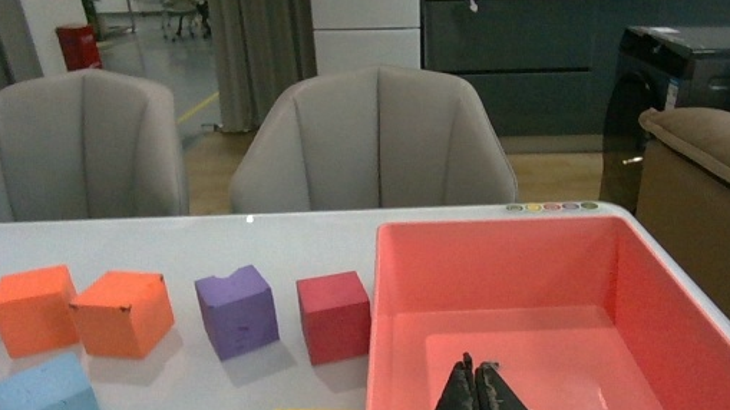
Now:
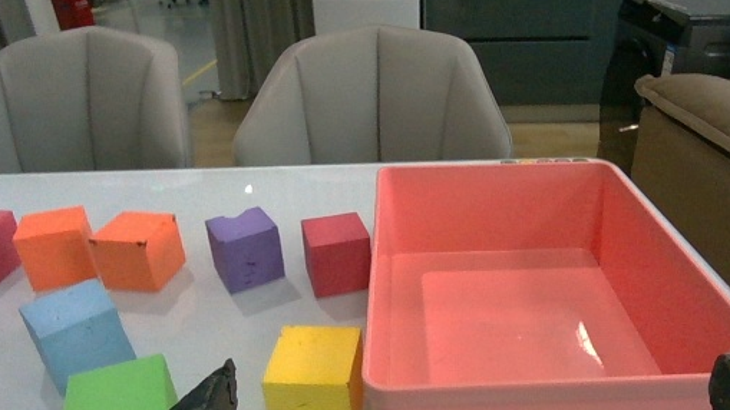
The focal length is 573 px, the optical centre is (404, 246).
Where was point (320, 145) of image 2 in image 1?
[319, 189]
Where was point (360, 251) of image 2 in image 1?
[359, 313]
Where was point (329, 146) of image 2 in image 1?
[328, 190]
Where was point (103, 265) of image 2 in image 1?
[86, 330]
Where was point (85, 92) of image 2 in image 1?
[79, 135]
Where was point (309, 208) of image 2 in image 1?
[306, 260]
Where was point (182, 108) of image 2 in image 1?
[178, 151]
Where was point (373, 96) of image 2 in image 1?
[374, 137]
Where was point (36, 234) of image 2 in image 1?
[14, 298]
